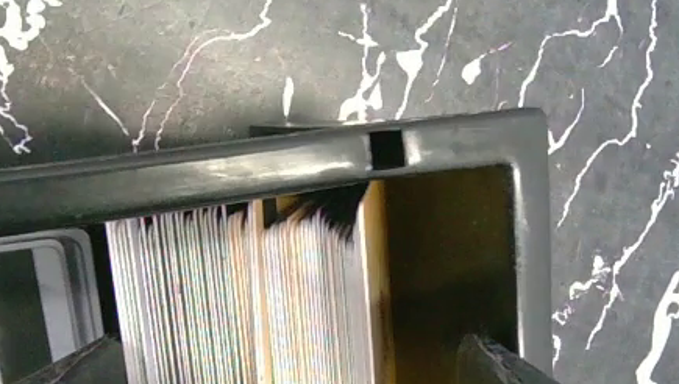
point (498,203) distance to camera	6 inches.
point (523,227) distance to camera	6 inches.
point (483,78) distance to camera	9 inches.
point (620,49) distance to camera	9 inches.
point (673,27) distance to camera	9 inches.
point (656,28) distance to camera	9 inches.
